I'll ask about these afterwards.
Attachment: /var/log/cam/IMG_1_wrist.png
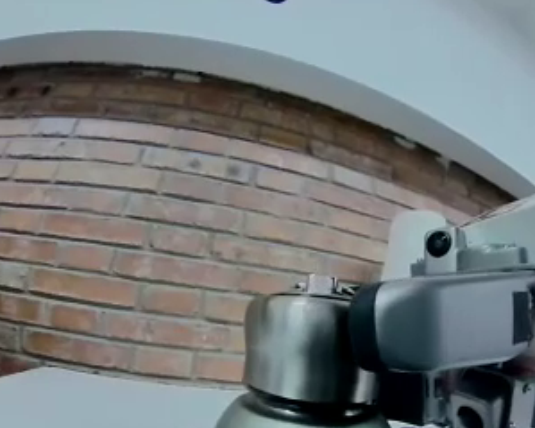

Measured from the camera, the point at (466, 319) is 5 cm away.
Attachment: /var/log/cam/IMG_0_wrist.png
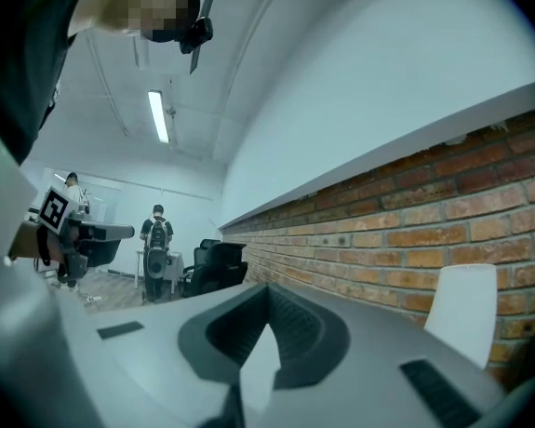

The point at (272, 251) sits 96 cm from the camera.
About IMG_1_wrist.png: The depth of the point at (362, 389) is 8 cm.
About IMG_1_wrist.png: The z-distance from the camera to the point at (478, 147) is 67 cm.
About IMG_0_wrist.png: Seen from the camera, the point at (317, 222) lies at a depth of 65 cm.
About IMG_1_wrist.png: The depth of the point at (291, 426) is 7 cm.
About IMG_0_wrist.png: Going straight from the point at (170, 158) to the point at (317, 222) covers 362 cm.
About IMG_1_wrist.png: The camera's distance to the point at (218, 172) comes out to 61 cm.
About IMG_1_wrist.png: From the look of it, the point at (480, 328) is 5 cm from the camera.
